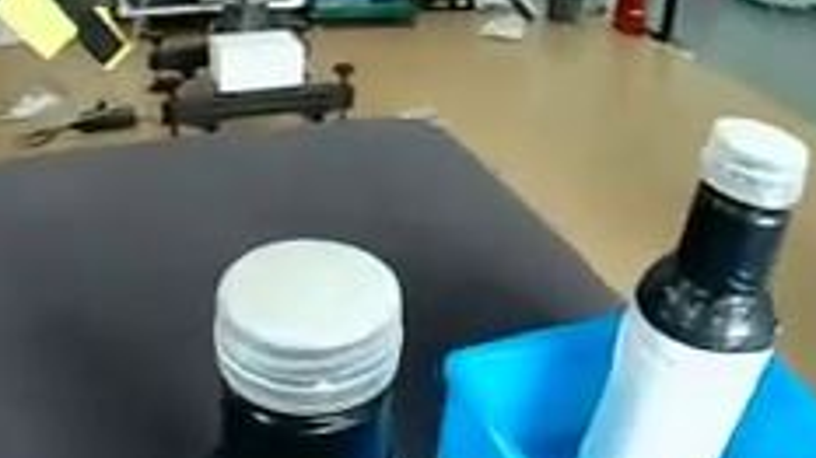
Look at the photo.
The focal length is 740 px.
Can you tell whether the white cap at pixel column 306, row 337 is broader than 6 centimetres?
no
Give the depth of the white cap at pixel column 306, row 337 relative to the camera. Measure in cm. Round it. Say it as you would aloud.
fourteen centimetres
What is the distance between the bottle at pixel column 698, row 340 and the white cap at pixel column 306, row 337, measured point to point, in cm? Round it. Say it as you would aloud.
seventeen centimetres
